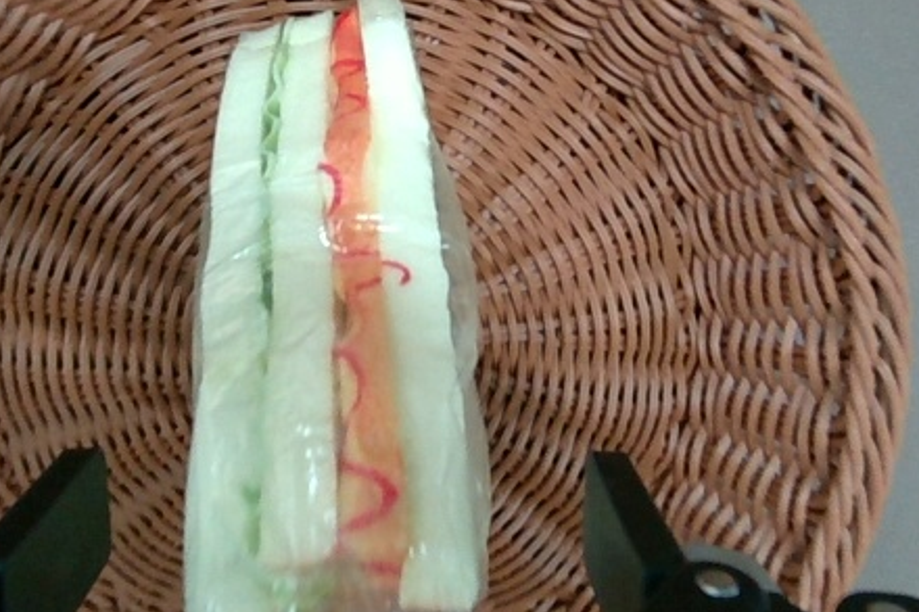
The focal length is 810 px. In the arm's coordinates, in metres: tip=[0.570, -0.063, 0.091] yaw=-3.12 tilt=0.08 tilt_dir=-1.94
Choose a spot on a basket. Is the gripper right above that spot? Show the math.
Basket: at (679, 218)
Going straight down, the gripper lands at: (352, 464)
Offset right in the image ≈ 0.095 m
Offset up in the image ≈ 0.040 m
Image right, in the arm's axes = (cos(yaw), sin(yaw)) = (cos(-3.12), sin(-3.12)) = (-1.000, -0.022)
Image up, in the arm's axes = (-sin(yaw), cos(yaw)) = (0.022, -1.000)
Move = offset right · image right + offset up · image up = 0.095 · (-1.000, -0.022) + 0.040 · (0.022, -1.000) = (-0.094, -0.042) m
New position = tip + move = (0.570, -0.063) + (-0.094, -0.042) = (0.476, -0.105) m
Distance to move = √((-0.094)² + (-0.042)²) = 0.103 m
Lined up (within 0.02 m)? 0.103 ≥ 0.02, so no
